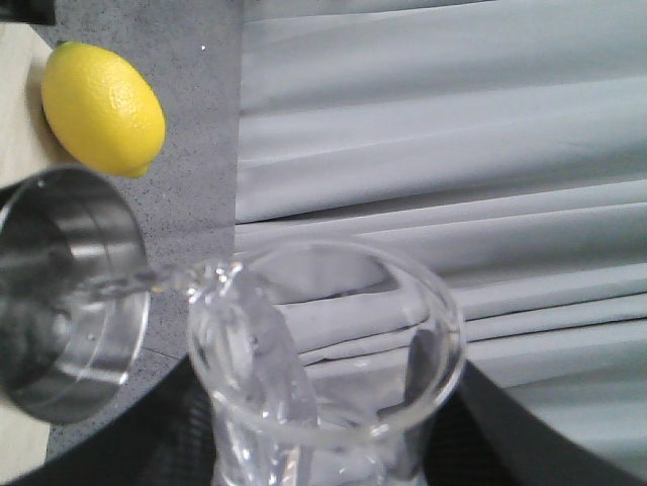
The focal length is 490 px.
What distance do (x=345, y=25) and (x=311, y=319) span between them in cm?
74.7

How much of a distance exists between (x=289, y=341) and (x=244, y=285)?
2.0 centimetres

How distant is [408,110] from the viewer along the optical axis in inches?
29.96

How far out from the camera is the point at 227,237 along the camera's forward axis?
668mm

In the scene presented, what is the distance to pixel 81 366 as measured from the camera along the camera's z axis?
0.347 feet

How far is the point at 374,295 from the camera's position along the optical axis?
13.0 centimetres

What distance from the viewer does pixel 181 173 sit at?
547mm

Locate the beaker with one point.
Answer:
[329,353]

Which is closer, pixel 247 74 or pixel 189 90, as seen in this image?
pixel 189 90

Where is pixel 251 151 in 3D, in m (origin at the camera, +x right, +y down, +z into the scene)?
(-0.116, -0.123, 0.752)

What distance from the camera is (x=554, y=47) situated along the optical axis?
726mm

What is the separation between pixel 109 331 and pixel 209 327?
4.5cm

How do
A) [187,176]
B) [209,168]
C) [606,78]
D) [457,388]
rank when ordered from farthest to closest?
[606,78] → [209,168] → [187,176] → [457,388]

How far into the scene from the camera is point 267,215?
704 millimetres

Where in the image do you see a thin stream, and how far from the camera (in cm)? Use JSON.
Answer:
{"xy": [142, 280], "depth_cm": 11.6}

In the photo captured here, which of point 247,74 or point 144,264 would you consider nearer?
point 144,264

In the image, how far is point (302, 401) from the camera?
0.100 metres

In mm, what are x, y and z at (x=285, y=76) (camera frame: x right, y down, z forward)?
(-66, -246, 786)

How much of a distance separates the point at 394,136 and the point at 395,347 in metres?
0.629
